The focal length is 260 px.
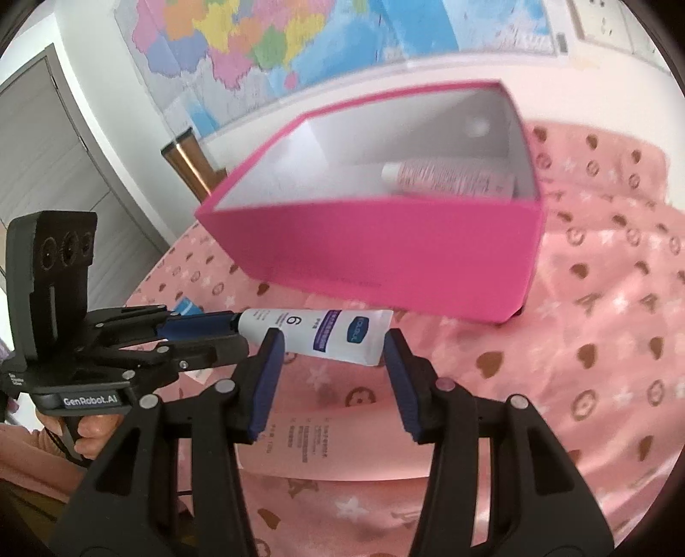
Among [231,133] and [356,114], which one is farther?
[231,133]

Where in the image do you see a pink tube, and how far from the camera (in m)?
(308, 437), 0.132 m

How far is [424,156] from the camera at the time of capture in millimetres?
325

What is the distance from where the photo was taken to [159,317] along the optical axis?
6.20 inches

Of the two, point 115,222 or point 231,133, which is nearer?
point 231,133

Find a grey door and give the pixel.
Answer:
(47,158)

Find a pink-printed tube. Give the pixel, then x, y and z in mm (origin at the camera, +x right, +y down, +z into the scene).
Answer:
(445, 175), at (116, -96, 241)

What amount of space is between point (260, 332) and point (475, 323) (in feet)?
0.472

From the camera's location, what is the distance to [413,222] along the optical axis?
0.125m

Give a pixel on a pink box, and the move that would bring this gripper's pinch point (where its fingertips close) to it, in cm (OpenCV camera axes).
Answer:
(385, 261), offset (3.2, -4.1, 3.2)

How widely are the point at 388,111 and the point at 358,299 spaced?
0.249 meters

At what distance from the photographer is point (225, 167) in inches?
22.60

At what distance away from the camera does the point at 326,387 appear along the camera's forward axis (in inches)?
7.02

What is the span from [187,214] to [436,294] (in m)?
1.170

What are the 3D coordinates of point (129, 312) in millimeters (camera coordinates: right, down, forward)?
(-156, 34, 156)

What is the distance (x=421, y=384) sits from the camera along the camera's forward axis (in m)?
0.077

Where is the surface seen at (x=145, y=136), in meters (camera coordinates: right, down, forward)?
(-0.695, -0.495, 0.709)

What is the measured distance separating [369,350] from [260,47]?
480 millimetres

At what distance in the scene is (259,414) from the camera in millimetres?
71

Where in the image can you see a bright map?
(239,43)

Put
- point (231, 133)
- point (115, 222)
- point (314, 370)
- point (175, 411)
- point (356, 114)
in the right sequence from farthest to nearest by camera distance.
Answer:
point (115, 222), point (231, 133), point (356, 114), point (314, 370), point (175, 411)

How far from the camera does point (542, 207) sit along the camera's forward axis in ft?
0.264

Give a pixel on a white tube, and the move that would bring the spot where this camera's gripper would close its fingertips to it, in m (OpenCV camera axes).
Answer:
(317, 334), offset (-0.008, -0.004, -0.002)
